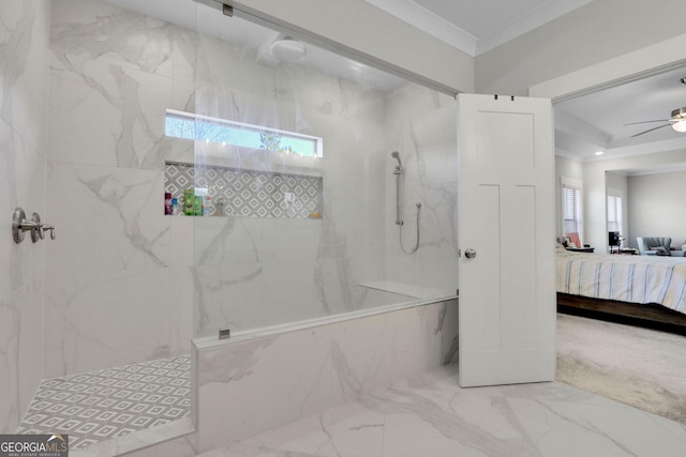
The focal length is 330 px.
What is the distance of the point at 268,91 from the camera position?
6.48 ft

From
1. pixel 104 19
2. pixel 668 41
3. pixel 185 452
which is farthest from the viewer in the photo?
pixel 104 19

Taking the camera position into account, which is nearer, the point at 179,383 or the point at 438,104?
the point at 179,383

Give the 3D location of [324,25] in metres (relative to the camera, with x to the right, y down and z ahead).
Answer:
(-0.11, -1.21, 1.98)

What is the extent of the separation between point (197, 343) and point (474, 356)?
68.5 inches

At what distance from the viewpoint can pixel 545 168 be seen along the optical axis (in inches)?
91.5

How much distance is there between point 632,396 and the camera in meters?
2.11

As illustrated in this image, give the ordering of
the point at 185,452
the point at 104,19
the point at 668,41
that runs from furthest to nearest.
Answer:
the point at 104,19 → the point at 668,41 → the point at 185,452

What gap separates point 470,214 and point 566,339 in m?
2.10

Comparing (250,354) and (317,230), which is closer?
(250,354)

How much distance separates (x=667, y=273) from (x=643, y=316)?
21.4 inches

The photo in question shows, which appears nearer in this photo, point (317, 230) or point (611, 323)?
point (317, 230)

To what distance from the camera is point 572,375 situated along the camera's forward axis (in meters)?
2.42

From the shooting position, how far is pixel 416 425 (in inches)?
70.0

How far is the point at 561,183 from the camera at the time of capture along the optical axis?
264 inches

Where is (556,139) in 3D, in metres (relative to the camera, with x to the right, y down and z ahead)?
(3.78, -1.57, 5.89)

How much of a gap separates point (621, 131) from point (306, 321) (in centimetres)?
700

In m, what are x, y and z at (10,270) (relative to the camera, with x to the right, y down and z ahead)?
(-1.52, 0.19, 1.52)

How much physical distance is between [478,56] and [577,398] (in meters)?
2.65

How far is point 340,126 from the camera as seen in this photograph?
2.42 metres

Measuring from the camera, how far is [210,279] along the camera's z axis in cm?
173

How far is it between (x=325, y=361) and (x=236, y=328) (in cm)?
55

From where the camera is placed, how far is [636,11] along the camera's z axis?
2.01m
